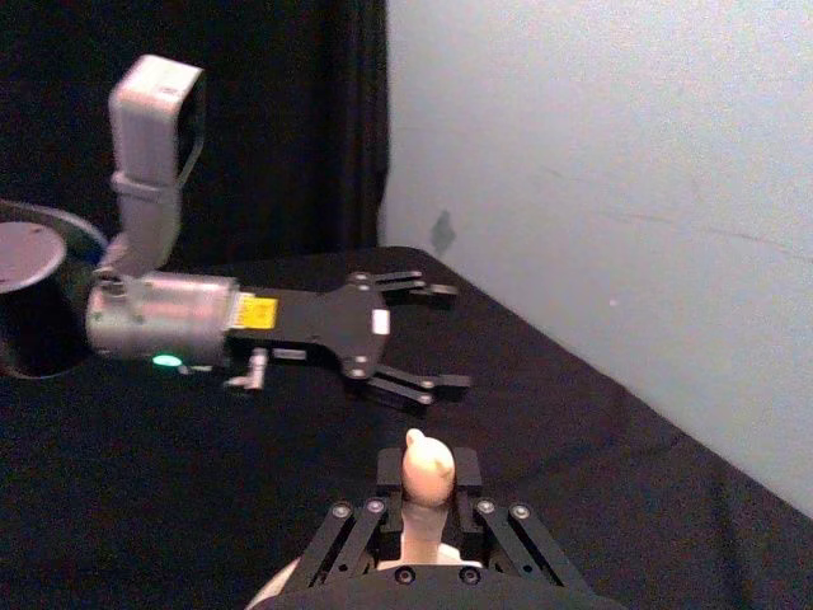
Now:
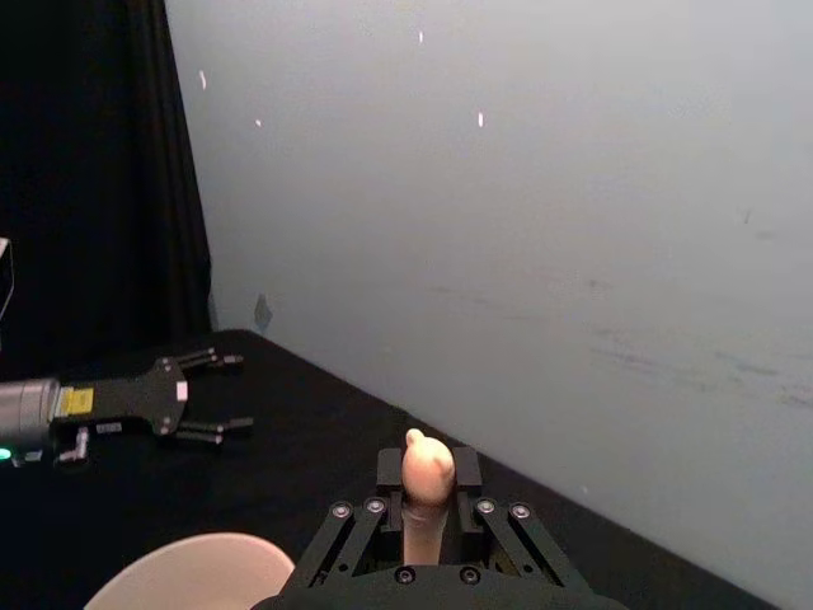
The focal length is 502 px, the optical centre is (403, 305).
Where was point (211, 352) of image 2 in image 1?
[417, 275]
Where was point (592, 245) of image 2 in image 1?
out of view
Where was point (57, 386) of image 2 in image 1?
[236, 290]
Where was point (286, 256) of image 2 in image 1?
[487, 167]
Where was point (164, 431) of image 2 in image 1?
[358, 373]
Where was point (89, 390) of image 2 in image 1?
[271, 301]
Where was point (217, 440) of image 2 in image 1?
[423, 399]
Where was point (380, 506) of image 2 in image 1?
on the gripper
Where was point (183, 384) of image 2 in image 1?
[383, 313]
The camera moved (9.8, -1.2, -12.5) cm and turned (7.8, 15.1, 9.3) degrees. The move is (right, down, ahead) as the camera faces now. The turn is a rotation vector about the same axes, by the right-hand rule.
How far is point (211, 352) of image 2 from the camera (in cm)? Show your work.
Match in image 1: (417, 275)
Lens distortion: small
With the camera's turn undone = (417, 275) rotated by (-7.8, -15.1, -9.3) degrees = (283, 353)
Disparity in x = 283 − 211 = 72 px
Pixels from centre = 283 − 403 = -120 px
Depth = (focal length × move right − pixels from centre × move ahead) ÷ disparity = (502 × 9.8 − (-120) × (-12.5)) ÷ 72 = (4919.6 − 1500) ÷ 72 = 3419.6 ÷ 72 = 47.5 cm
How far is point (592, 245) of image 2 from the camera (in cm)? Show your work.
Match in image 1: out of view, so can't triangulate
Depth ≈ 42.8 cm
